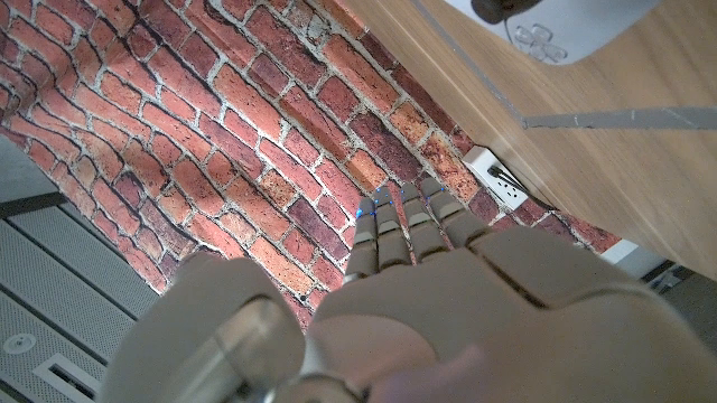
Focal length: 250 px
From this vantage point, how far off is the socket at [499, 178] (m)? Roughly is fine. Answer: 0.51 m
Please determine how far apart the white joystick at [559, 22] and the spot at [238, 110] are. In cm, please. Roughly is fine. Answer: 58 cm
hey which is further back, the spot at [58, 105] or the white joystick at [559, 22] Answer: the spot at [58, 105]
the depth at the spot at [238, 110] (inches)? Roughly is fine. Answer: 22 in
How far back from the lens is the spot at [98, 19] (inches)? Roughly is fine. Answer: 25 in
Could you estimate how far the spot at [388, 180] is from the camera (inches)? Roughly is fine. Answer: 22 in
